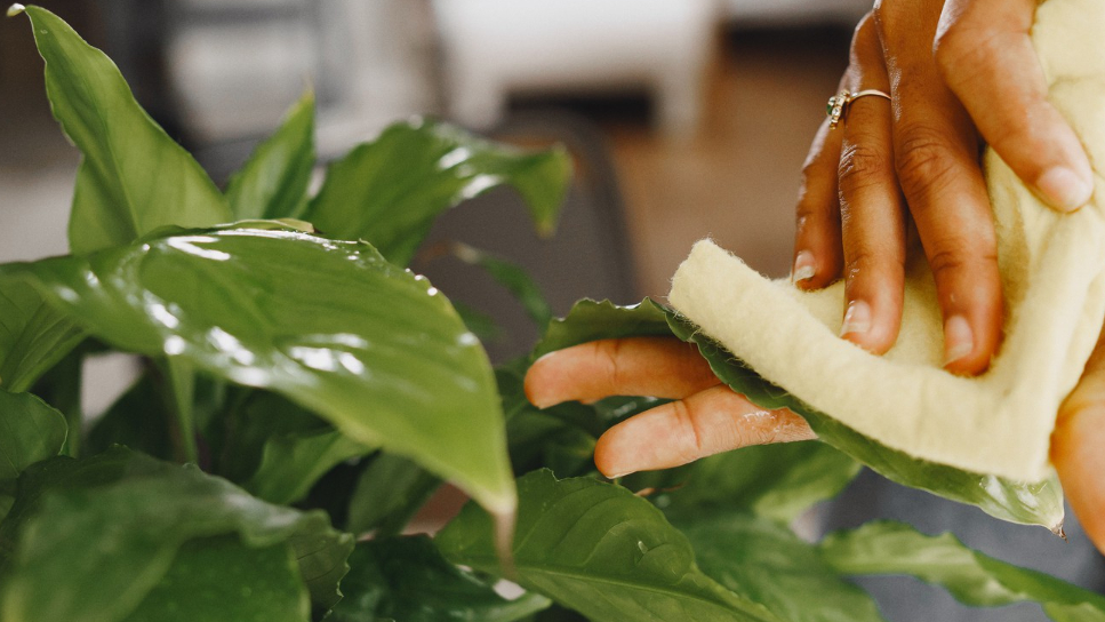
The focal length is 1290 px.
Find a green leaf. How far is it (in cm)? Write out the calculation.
Pixel: (303, 337)
Edges: (18, 265), (502, 416)
Size in the image = sqrt((502 - 18)**2 + (416 - 265)**2) = 507 px
True size ~ 10.9 cm
Depth = focal length * true size / size in the image = 1290 * 10.9 / 507 = 27.7 cm
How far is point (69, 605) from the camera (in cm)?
24.5
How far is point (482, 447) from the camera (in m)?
0.256
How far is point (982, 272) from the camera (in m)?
0.366
